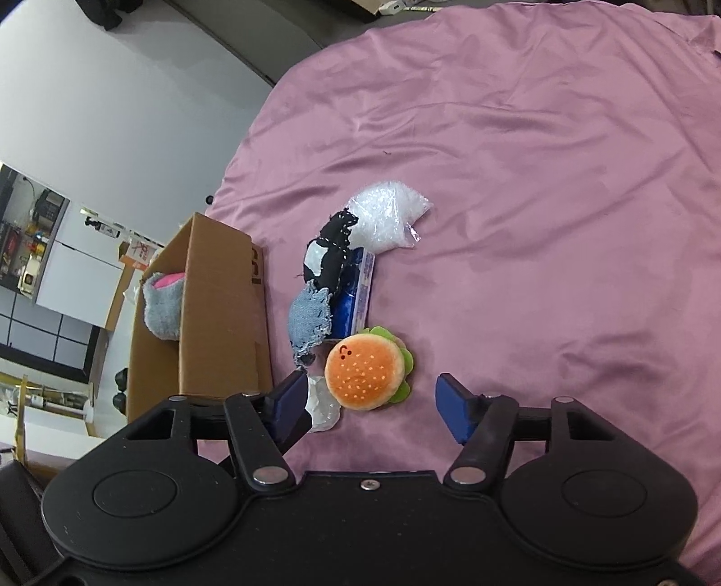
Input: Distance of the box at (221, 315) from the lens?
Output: Roughly 0.269 meters.
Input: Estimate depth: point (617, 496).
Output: I'd say 0.041 meters.
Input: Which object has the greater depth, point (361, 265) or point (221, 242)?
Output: point (221, 242)
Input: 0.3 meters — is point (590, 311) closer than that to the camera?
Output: yep
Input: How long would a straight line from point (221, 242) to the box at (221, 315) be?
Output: That's roughly 0.081 meters.
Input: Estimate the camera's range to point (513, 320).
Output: I'd say 0.183 meters.
